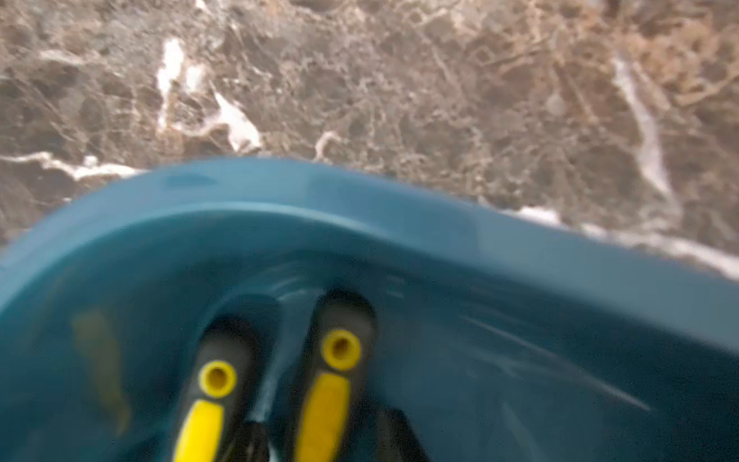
5 centimeters: is pixel x=586, y=81 farther than that from the camera? Answer: yes
Estimate the camera's range to pixel x=282, y=136. Answer: approx. 10.7 centimeters
the depth at pixel x=357, y=10? Answer: approx. 10.8 centimeters
At what distance from the camera does pixel x=646, y=86 appear? Answer: approx. 10.5 centimeters
Work out how far pixel x=674, y=261 is from the camera's viewpoint. Answer: approx. 10.3 centimeters
Distance from camera to pixel x=203, y=29: does it exceed 20 centimeters? Answer: no
What distance separates pixel x=646, y=86 from pixel x=202, y=32? Answer: approx. 12.2 centimeters
